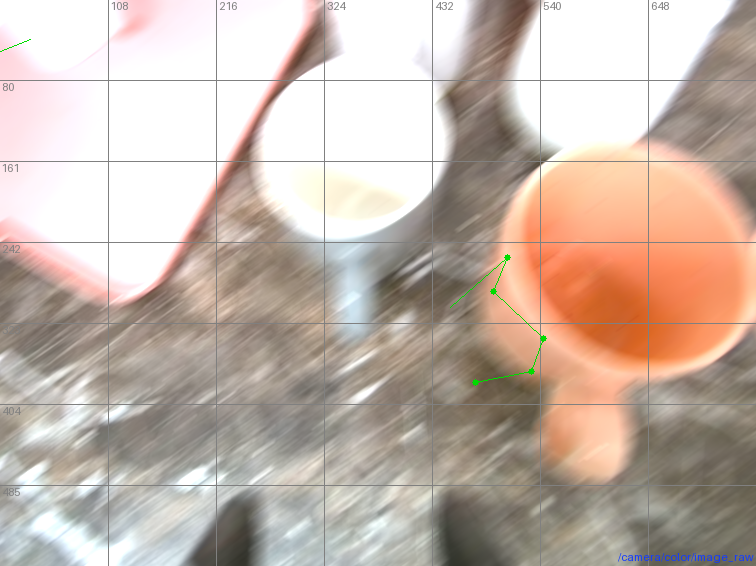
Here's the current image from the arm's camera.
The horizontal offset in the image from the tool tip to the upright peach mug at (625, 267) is 15.4 cm right.
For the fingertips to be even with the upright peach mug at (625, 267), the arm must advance 14.4 cm.
